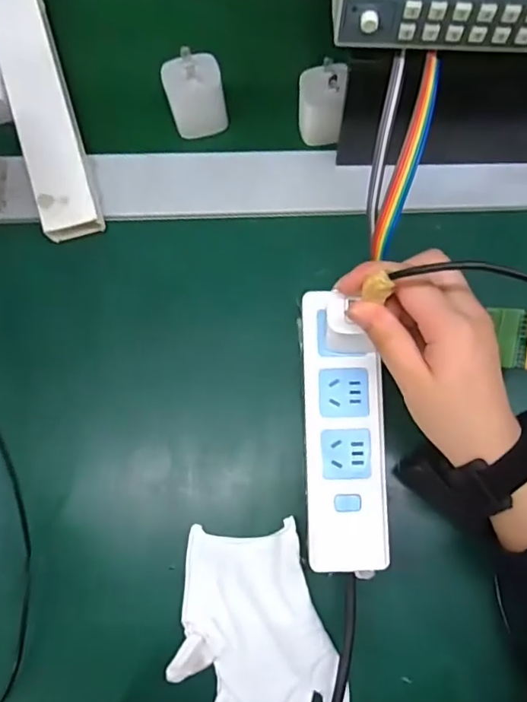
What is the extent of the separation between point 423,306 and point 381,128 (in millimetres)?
118

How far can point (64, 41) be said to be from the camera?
575mm

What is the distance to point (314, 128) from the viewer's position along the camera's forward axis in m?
0.436

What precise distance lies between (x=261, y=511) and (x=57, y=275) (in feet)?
0.762

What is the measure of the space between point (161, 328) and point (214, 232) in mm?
83

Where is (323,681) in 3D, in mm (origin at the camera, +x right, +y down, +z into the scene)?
(41, 229, 336)

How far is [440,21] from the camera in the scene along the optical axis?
0.306 metres

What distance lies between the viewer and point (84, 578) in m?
0.371

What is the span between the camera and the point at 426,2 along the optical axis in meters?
0.299

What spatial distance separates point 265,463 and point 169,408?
0.082 metres

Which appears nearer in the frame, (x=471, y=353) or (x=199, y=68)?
(x=471, y=353)

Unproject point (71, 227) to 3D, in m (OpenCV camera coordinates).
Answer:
(-0.135, -0.082, 0.422)

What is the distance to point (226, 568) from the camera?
362 millimetres

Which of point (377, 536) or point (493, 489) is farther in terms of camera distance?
point (377, 536)

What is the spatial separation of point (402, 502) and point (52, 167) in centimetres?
35.0

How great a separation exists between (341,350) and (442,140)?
220mm

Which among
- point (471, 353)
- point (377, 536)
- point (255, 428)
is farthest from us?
point (255, 428)

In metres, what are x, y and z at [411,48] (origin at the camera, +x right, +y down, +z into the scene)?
(0.085, -0.163, 0.322)

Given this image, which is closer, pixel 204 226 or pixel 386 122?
pixel 386 122

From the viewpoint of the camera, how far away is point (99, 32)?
0.581 meters

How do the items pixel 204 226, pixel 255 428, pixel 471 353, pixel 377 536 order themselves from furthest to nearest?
pixel 204 226 → pixel 255 428 → pixel 377 536 → pixel 471 353

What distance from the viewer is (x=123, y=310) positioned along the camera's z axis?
42.5cm

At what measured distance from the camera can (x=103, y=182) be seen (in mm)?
443
